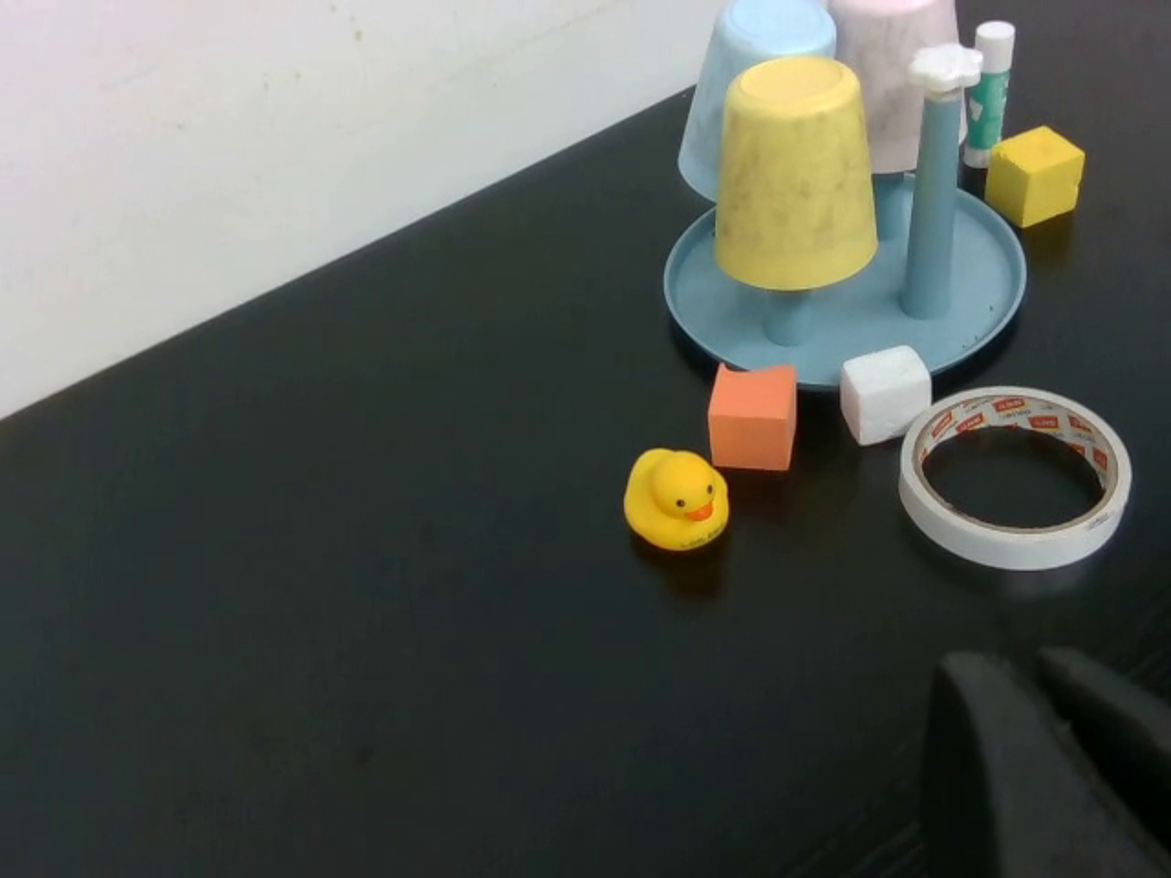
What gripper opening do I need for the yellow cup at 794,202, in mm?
roughly 69 mm
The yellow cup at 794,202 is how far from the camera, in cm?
roughly 51.0 cm
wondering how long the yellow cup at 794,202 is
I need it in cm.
roughly 10.5 cm
